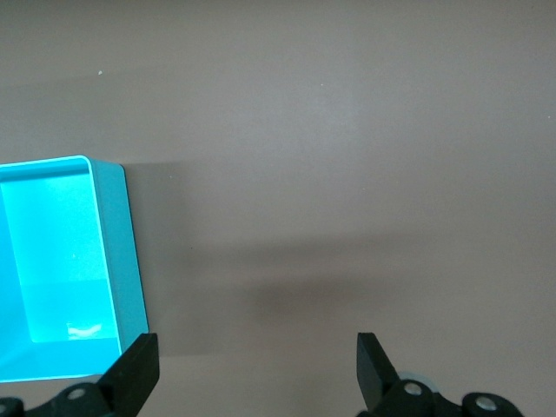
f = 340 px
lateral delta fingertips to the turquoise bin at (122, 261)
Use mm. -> Just about 230 mm to the left.
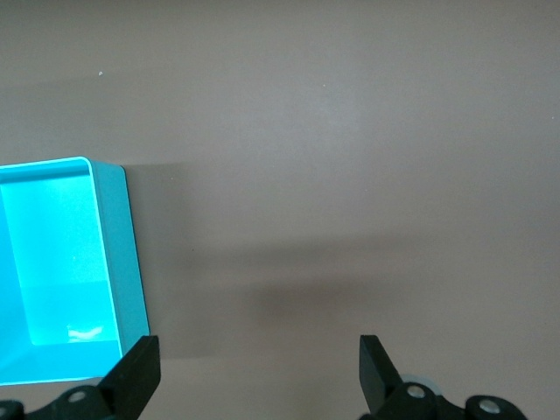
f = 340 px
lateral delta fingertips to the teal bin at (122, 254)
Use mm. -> Just about 233 mm to the left.
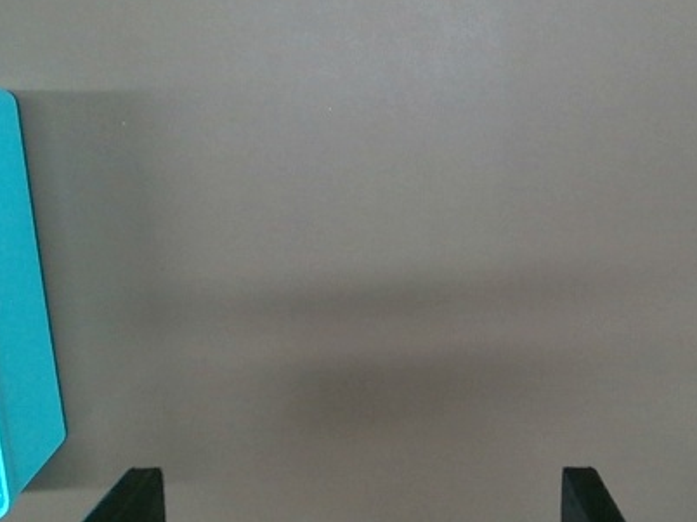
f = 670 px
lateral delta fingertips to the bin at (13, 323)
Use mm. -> Just about 283 mm to the left.
